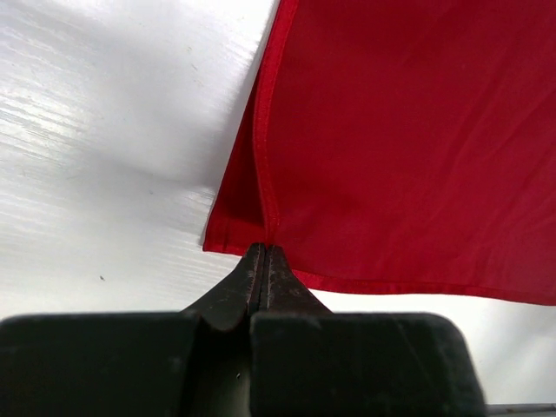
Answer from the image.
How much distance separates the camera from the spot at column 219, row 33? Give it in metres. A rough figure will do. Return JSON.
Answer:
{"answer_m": 0.14}
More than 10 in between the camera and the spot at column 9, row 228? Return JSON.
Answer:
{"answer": false}
